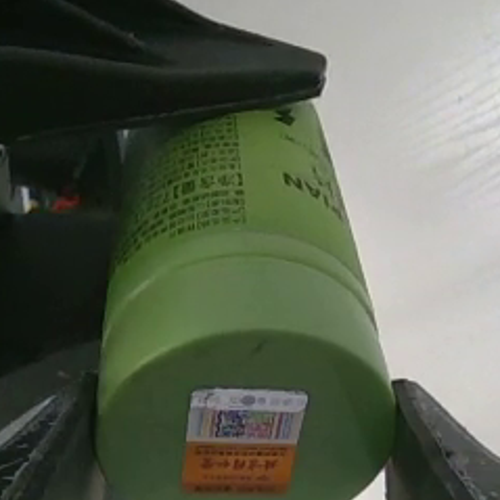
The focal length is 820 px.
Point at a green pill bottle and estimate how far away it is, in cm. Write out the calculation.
Pixel: (243, 390)
Edge pixels: (104, 355), (370, 297)
Apparent span = sqrt((370 - 104)^2 + (355 - 297)^2) = 272 px
Actual span: about 4.4 cm
Depth = focal length * actual span / apparent span = 820 * 4.4 / 272 = 13.3 cm
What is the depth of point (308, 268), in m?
0.130
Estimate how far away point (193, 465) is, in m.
0.129
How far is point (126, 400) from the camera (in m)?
0.121
